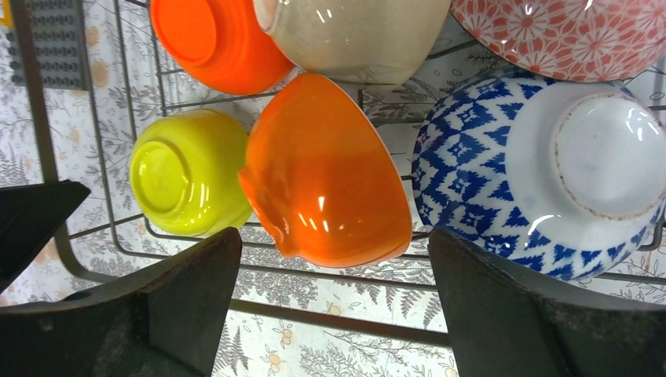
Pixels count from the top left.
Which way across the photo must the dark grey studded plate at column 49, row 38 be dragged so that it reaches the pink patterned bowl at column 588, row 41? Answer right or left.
right
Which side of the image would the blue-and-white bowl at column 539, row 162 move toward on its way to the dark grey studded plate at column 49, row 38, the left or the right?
left
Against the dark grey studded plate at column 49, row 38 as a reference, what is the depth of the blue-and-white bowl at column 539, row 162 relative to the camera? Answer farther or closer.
closer
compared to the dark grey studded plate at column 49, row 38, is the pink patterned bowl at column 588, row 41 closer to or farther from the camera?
closer
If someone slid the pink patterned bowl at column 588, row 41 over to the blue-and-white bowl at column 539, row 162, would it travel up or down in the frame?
down
